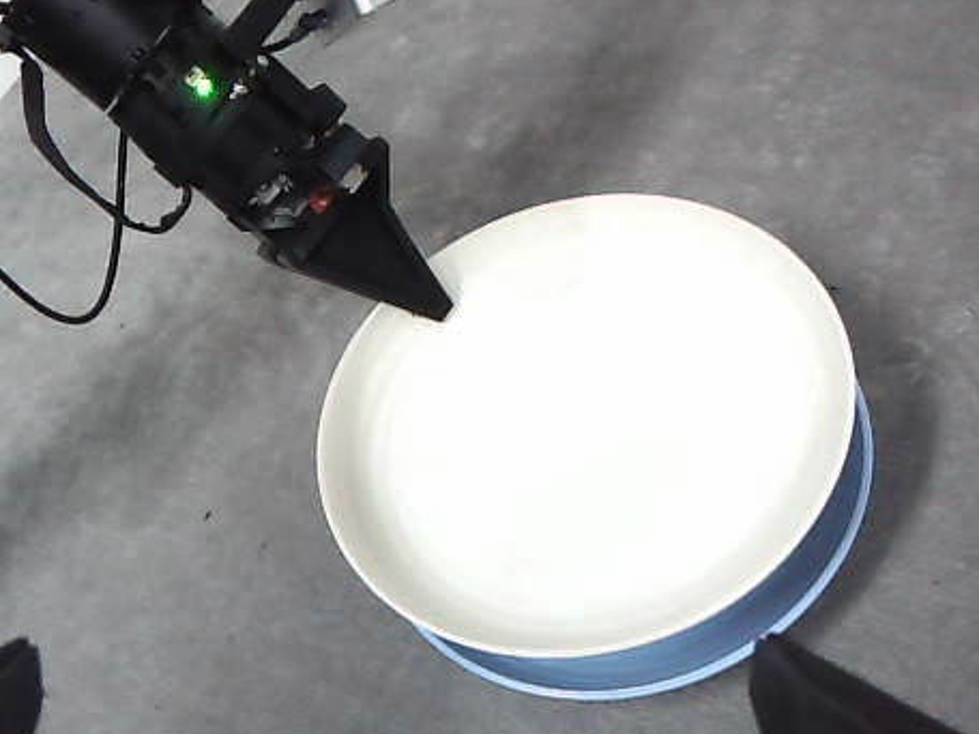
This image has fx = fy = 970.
As seen in the frame, should the blue plate @ (x=694, y=653) be carried up or down to reach the white plate @ (x=565, y=468)?
(A) up
(B) down
=> A
Does the white plate @ (x=565, y=468) have a width below 8 cm?
(A) Yes
(B) No
=> B
Which horizontal direction must the blue plate @ (x=694, y=653) itself travel to be centred in the picture?
(A) right
(B) left
=> B
